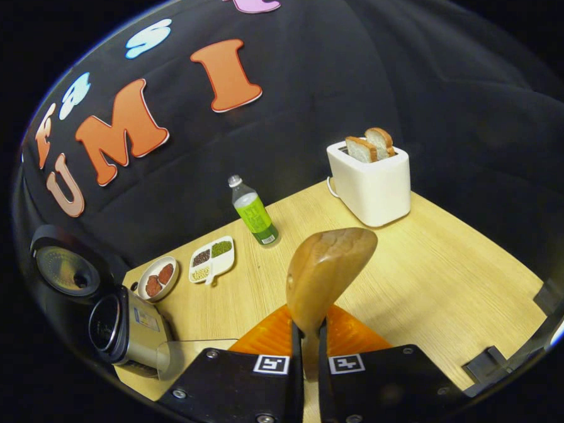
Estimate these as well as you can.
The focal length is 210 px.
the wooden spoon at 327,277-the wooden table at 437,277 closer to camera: the wooden spoon
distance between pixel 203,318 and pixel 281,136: 25 inches
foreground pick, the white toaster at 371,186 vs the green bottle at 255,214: the white toaster
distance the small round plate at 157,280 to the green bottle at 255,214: 18 inches
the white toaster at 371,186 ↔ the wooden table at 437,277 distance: 9 inches
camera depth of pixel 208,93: 20 inches
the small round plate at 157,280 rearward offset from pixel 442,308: 14 inches
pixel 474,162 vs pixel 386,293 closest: pixel 386,293
